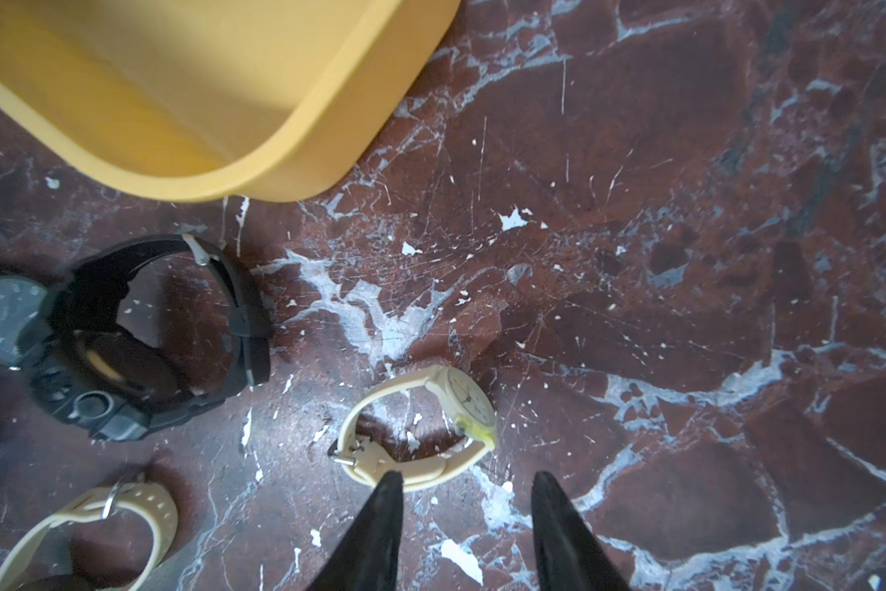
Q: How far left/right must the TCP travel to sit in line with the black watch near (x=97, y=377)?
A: 5.2 in left
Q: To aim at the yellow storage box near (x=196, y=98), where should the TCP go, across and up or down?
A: 4.8 in left / 3.7 in up
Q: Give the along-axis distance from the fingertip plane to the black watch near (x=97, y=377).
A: 1.2 in
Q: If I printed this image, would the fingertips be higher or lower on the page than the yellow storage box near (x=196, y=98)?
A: lower
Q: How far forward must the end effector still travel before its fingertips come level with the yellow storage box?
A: 4.3 in
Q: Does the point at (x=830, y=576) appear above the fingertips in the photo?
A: no
